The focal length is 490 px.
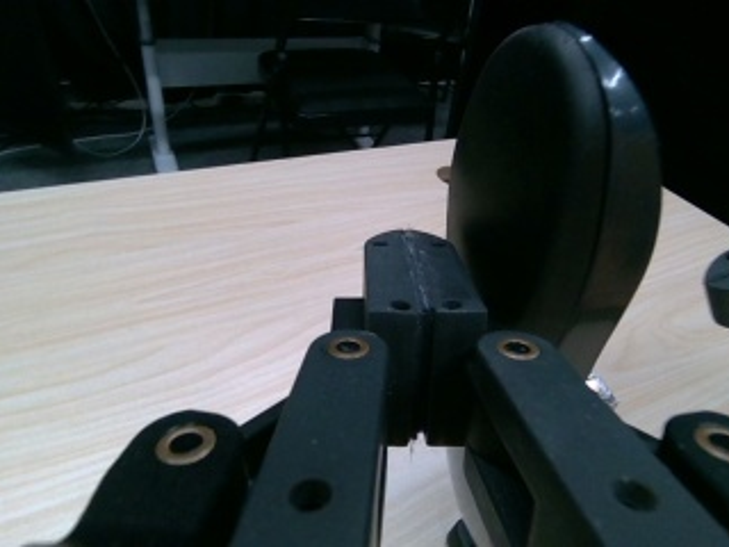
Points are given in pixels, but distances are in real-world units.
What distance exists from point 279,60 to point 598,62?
119.9 centimetres

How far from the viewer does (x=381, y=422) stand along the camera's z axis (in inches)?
2.37

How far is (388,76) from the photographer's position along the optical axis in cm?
132.9

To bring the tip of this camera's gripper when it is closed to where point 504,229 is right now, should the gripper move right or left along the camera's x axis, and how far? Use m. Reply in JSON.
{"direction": "right", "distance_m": 0.018}

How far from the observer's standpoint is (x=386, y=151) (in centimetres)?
57.6

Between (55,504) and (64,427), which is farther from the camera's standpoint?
(64,427)

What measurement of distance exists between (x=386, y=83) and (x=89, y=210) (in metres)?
1.02

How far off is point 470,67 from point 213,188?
119.3 centimetres

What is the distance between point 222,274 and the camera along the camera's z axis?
379 mm

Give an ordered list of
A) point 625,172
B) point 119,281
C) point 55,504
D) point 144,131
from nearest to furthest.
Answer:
1. point 625,172
2. point 55,504
3. point 119,281
4. point 144,131

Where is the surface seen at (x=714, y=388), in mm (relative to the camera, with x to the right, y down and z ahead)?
(256, 84, 355)

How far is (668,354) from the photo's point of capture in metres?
0.38

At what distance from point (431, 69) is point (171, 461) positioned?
1472 millimetres

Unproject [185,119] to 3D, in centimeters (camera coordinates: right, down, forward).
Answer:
(-68.4, -59.0, 188.9)

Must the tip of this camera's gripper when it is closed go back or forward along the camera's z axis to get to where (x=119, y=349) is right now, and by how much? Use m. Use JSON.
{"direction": "forward", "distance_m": 0.202}

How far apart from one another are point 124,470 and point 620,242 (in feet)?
0.27

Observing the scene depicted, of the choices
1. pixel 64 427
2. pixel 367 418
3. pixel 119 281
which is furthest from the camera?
pixel 119 281

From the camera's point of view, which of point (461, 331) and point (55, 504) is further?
point (55, 504)

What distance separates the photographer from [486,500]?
0.236 feet

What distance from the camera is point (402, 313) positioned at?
3.23 inches

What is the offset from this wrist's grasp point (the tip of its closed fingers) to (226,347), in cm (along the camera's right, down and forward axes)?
(-10.3, 4.2, 21.4)

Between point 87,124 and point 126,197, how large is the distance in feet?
5.32

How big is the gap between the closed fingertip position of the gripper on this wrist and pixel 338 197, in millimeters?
384

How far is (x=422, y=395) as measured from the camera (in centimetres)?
8.7

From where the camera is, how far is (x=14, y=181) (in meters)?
1.47

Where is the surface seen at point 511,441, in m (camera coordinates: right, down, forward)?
(0.019, 0.022, 0.063)
